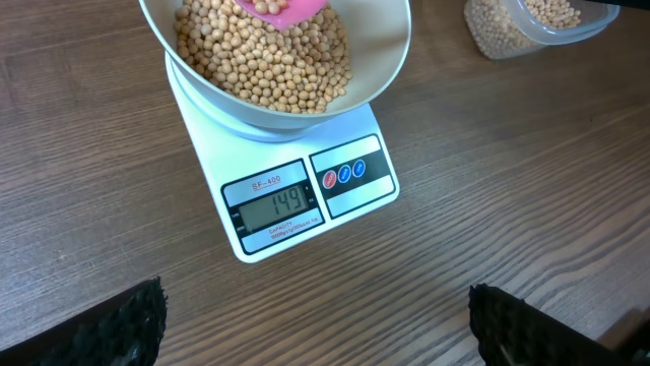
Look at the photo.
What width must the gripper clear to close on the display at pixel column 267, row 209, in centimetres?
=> 2.0 centimetres
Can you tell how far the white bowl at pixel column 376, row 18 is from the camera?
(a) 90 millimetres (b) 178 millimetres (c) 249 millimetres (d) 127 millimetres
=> (c)
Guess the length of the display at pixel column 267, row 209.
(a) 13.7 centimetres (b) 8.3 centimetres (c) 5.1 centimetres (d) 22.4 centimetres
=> (c)
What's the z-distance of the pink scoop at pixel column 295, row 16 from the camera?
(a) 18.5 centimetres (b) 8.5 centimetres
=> (a)
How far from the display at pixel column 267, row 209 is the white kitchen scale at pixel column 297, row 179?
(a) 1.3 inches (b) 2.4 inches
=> (a)
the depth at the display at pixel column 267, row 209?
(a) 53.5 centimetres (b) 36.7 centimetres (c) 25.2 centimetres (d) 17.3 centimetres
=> (c)
